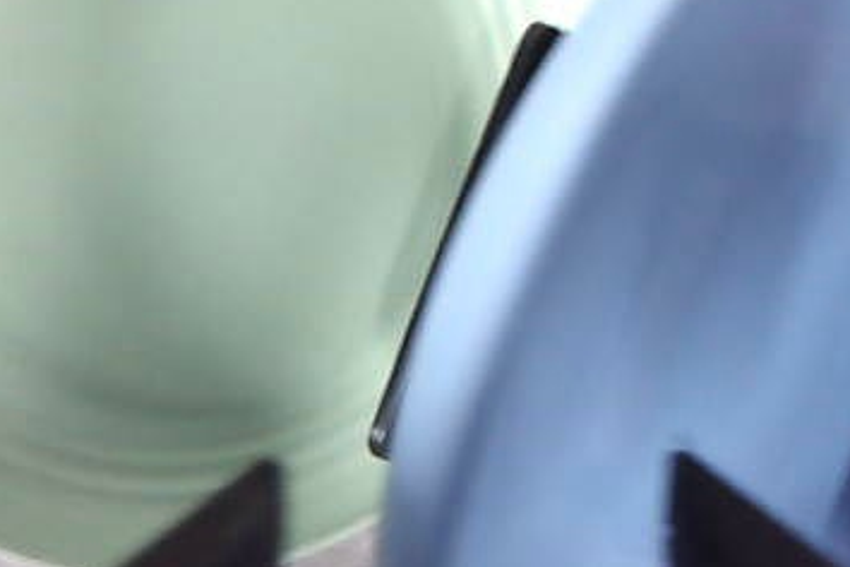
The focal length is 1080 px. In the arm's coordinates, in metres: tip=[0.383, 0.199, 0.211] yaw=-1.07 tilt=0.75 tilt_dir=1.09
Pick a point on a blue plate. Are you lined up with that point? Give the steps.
Blue plate: at (781, 229)
Going straight down, the gripper lands at: (476, 492)
Offset right in the picture: about 0.024 m
Offset up in the picture: about 0.042 m
Picture right, in the arm's axes = (cos(yaw), sin(yaw)) = (cos(-1.07), sin(-1.07)) = (0.480, -0.877)
Picture up, in the arm's axes = (-sin(yaw), cos(yaw)) = (0.877, 0.480)
Move = offset right * picture right + offset up * picture up = 0.024 * (0.480, -0.877) + 0.042 * (0.877, 0.480) = (0.048, -0.001) m
Goal = tip + move = (0.383, 0.199) + (0.048, -0.001) = (0.431, 0.198) m
Distance to move = sqrt(0.048^2 + (-0.001)^2) = 0.048 m
Lined up (within 0.02 m)? 0.048 >= 0.02, so no
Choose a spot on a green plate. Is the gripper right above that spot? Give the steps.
Green plate: at (126, 25)
Going straight down, the gripper lands at: (476, 492)
Offset right in the picture: about -0.115 m
Offset up in the picture: about 0.100 m
Picture right, in the arm's axes = (cos(yaw), sin(yaw)) = (cos(-1.07), sin(-1.07)) = (0.480, -0.877)
Picture up, in the arm's axes = (-sin(yaw), cos(yaw)) = (0.877, 0.480)
Move = offset right * picture right + offset up * picture up = -0.115 * (0.480, -0.877) + 0.100 * (0.877, 0.480) = (0.033, 0.149) m
Goal = tip + move = (0.383, 0.199) + (0.033, 0.149) = (0.416, 0.348) m
Distance to move = sqrt(0.033^2 + 0.149^2) = 0.153 m
Lined up (within 0.02 m)? 0.153 >= 0.02, so no
